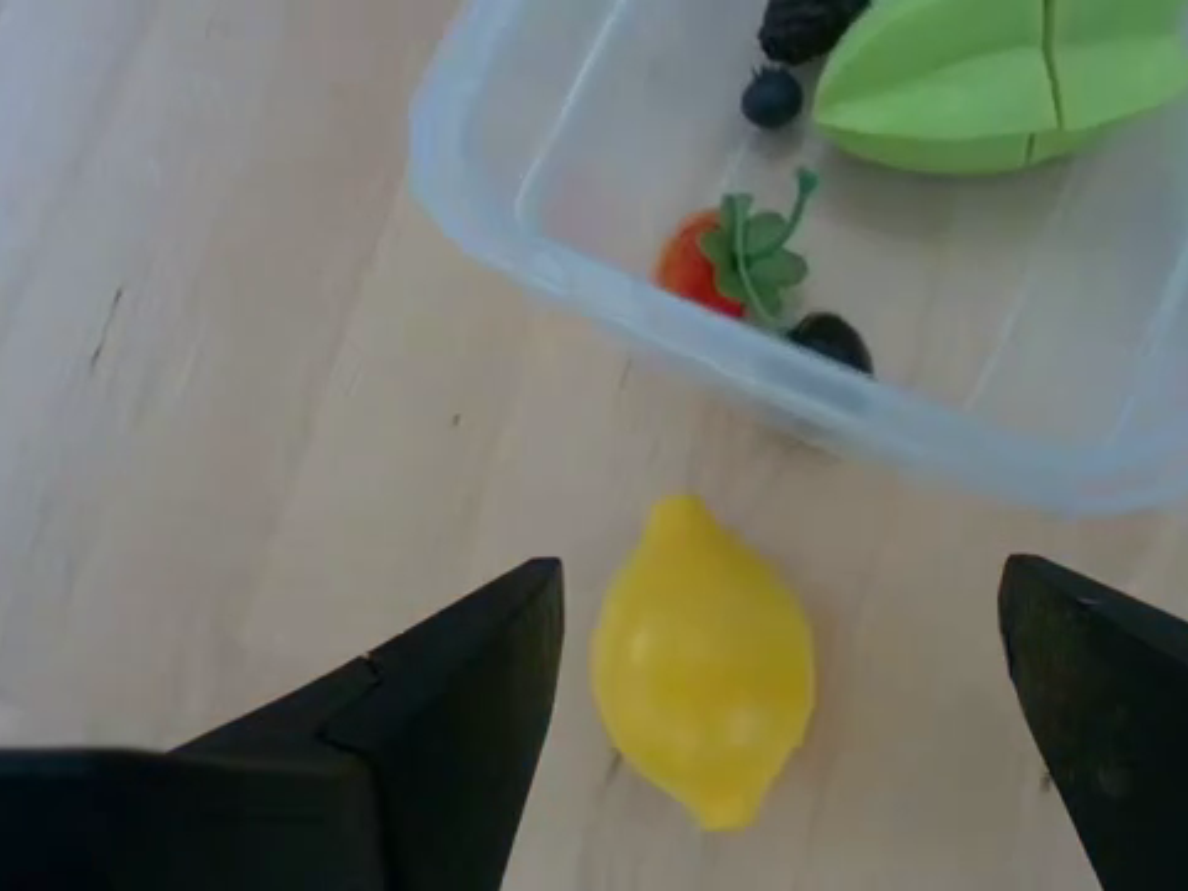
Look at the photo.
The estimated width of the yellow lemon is 0.046 m.
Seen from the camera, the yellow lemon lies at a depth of 0.147 m.
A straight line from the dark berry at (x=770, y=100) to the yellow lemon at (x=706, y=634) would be 0.129 m long.
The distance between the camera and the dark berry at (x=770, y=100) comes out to 0.193 m.
